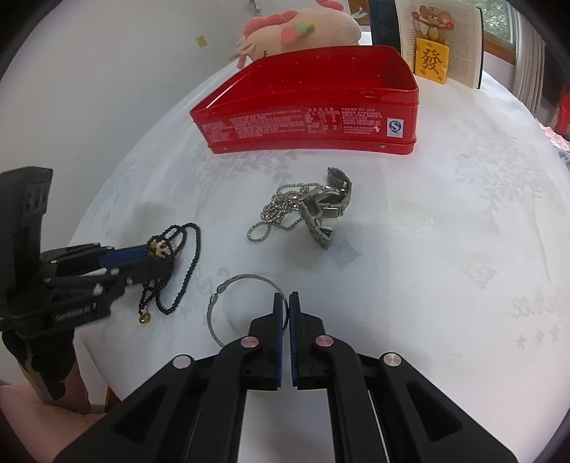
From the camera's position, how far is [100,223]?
300 mm

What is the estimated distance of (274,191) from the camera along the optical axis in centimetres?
19.4

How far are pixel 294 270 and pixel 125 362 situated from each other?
18.7cm

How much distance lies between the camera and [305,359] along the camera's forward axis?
73 mm

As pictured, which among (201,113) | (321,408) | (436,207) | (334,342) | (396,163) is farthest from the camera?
(201,113)

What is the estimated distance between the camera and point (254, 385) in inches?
2.61

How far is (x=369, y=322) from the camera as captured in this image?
0.118 metres

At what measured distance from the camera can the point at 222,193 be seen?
214 mm

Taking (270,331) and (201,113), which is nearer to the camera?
(270,331)

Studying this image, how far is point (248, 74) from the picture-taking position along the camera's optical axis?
0.291 meters

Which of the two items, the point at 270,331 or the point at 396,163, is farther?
the point at 396,163

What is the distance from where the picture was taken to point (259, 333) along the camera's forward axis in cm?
8.7

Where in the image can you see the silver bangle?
(228,288)

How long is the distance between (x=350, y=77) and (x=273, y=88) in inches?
5.72

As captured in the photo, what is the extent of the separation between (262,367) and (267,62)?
1.474ft

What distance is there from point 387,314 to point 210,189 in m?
0.206

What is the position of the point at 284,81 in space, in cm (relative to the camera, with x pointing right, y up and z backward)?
(0.0, 31.2, -33.9)

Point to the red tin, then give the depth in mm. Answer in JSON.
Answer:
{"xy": [313, 114], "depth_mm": 174}

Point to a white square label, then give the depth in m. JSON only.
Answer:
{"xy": [395, 128], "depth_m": 0.156}

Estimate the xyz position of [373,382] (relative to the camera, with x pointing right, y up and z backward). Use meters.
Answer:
(0.033, -0.051, -0.063)
